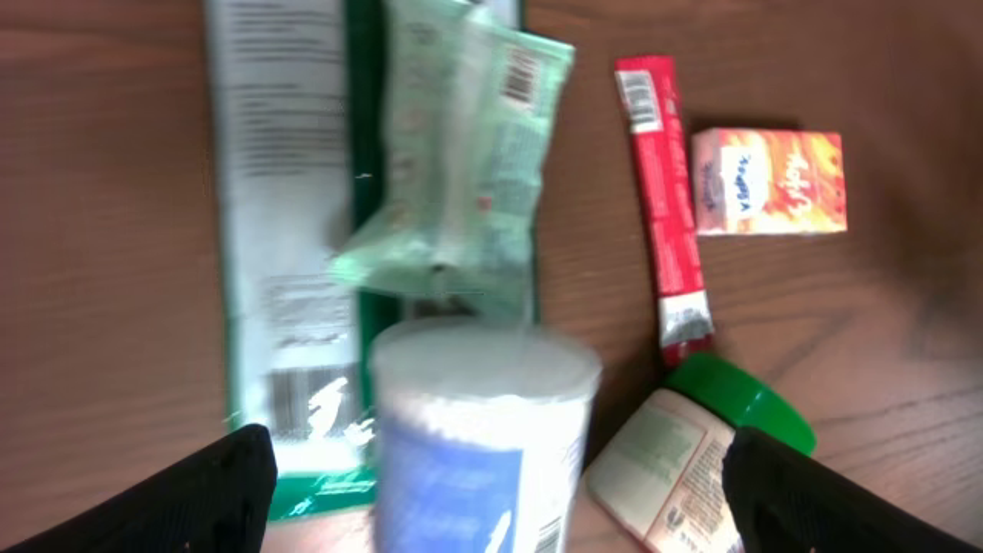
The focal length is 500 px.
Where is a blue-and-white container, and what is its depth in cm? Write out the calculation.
Pixel: (486, 386)
Edge pixels: (380, 435), (584, 435)
Apparent span = 584 - 380 = 204 px
Actual span ~ 6.7 cm
Distance = focal length * actual span / apparent span = 500 * 6.7 / 204 = 16.4 cm
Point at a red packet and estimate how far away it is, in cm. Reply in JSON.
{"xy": [647, 74], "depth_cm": 25.4}
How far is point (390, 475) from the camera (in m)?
0.16
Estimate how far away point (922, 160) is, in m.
0.30
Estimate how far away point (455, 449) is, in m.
0.15
